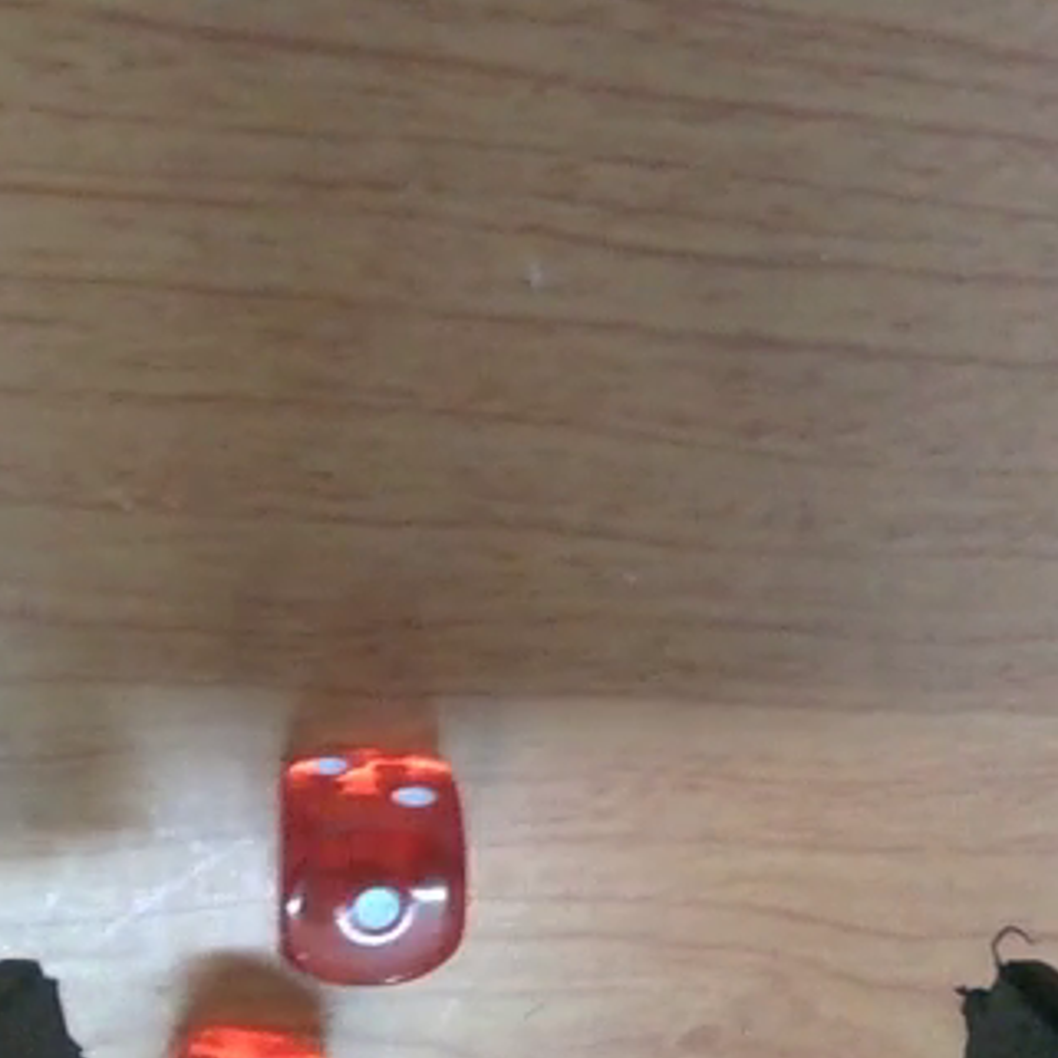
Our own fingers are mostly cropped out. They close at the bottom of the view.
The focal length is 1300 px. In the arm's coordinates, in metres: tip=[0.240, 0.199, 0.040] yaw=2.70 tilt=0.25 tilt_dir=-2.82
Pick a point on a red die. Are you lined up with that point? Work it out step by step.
Red die: at (377, 848)
Spot straight below the gripper: (488, 925)
Error right in the picture ≈ -0.009 m
Error up in the picture ≈ 0.007 m
Picture right, in the arm's axes = (cos(yaw), sin(yaw)) = (cos(2.70), sin(2.70)) = (-0.904, 0.427)
Picture up, in the arm's axes = (-sin(yaw), cos(yaw)) = (-0.427, -0.904)
Move = error right * picture right + error up * picture up = -0.009 * (-0.904, 0.427) + 0.007 * (-0.427, -0.904) = (0.005, -0.010) m
Goal = tip + move = (0.240, 0.199) + (0.005, -0.010) = (0.245, 0.189) m
Distance to move = sqrt(0.005^2 + (-0.010)^2) = 0.011 m
Lined up (within 0.02 m)? 0.011 < 0.02, so yes
